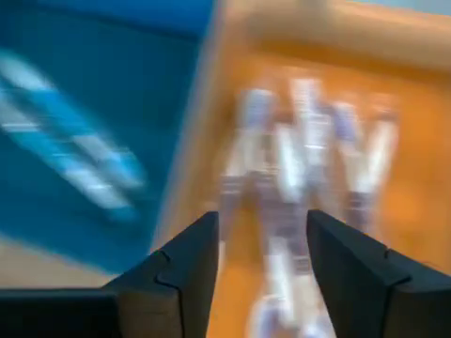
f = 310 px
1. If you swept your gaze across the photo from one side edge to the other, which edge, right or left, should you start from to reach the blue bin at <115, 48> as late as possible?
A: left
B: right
B
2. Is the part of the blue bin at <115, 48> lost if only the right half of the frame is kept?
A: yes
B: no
A
